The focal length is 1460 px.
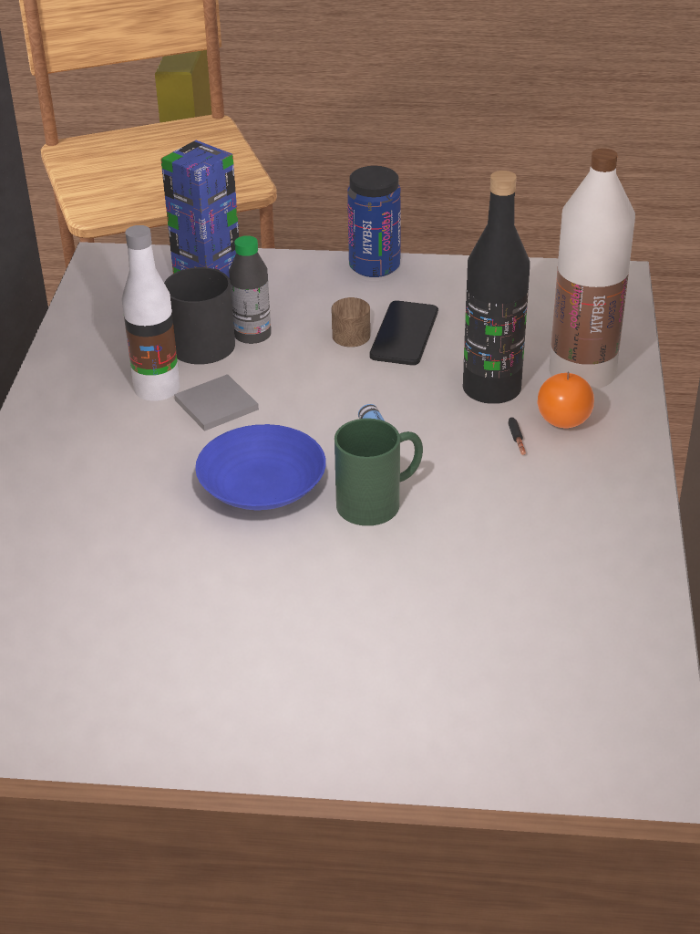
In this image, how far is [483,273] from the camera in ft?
5.73

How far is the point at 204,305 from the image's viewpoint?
1.88 metres

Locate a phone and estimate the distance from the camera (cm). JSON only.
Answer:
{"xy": [404, 333], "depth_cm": 197.4}

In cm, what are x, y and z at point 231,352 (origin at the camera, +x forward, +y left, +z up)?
(195.7, 16.0, 15.4)

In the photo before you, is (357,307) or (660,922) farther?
(357,307)

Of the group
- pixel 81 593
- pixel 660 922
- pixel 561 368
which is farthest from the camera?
pixel 561 368

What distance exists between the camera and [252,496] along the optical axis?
1.72 meters

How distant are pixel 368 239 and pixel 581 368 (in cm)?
38.8

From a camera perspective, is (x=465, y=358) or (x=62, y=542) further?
(x=465, y=358)

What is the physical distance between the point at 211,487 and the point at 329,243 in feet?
7.06

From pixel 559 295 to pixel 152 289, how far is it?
50.6 centimetres

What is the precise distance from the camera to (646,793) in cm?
137.4

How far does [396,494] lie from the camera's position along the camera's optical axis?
5.493 ft

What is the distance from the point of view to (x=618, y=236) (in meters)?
1.74

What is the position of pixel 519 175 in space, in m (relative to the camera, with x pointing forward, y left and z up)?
(4.045, -0.472, 0.809)

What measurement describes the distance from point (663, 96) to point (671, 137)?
27.7 centimetres

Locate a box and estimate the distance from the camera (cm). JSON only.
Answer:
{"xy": [200, 207], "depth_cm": 196.1}

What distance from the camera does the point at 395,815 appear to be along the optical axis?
1.22 m

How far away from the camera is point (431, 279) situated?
2096 millimetres
